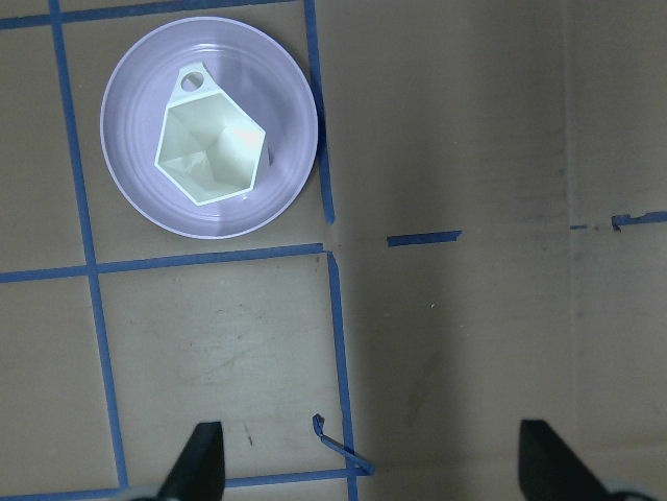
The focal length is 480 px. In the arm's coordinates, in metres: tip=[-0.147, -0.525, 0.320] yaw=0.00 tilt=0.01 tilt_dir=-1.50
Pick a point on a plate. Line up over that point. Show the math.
Plate: pixel (246, 62)
Where the gripper would land: (348, 273)
Offset right in the picture ≈ -0.095 m
Offset up in the picture ≈ 0.203 m
Picture right, in the arm's axes = (cos(yaw), sin(yaw)) = (cos(0.00), sin(0.00)) = (1.000, 0.000)
Picture up, in the arm's axes = (-sin(yaw), cos(yaw)) = (0.000, 1.000)
Move = offset right × picture right + offset up × picture up = -0.095 × (1.000, 0.000) + 0.203 × (0.000, 1.000) = (-0.095, 0.203) m
Goal = tip + move = (-0.147, -0.525) + (-0.095, 0.203) = (-0.242, -0.322) m
Distance to move = √((-0.095)² + 0.203²) = 0.224 m
Lined up to begin with (within 0.02 m)? 0.224 ≥ 0.02, so no
